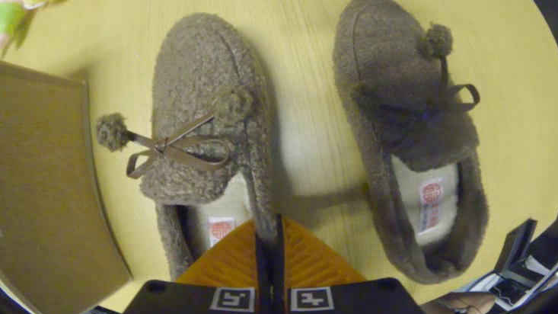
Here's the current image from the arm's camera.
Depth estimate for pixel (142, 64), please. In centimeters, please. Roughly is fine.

Depth: 19 cm.

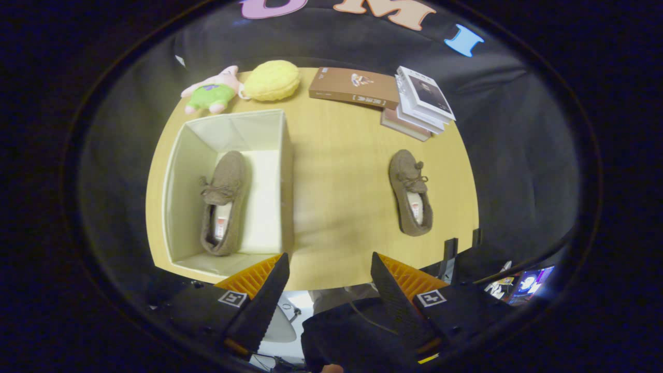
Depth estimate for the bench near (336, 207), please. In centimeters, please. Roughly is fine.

Depth: 38 cm.

